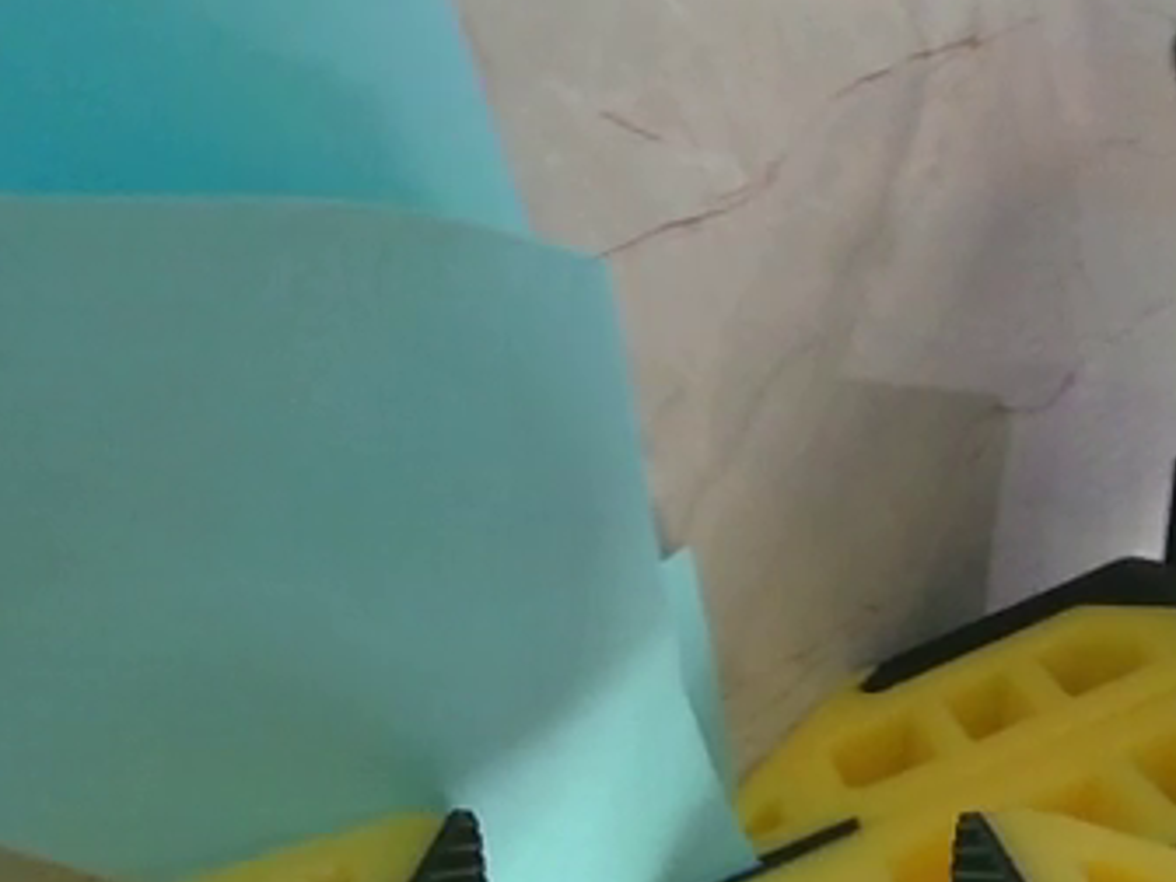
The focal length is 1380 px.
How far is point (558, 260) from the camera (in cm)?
10.6
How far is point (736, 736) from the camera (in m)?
0.138
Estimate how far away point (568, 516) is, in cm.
10.8
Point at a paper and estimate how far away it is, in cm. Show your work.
Pixel: (145, 540)
Edge pixels: (70, 861), (274, 202)
Size in the image = sqrt((274 - 70)^2 + (861 - 202)^2) = 690 px
True size: about 4.3 cm
Depth = focal length * true size / size in the image = 1380 * 4.3 / 690 = 8.6 cm
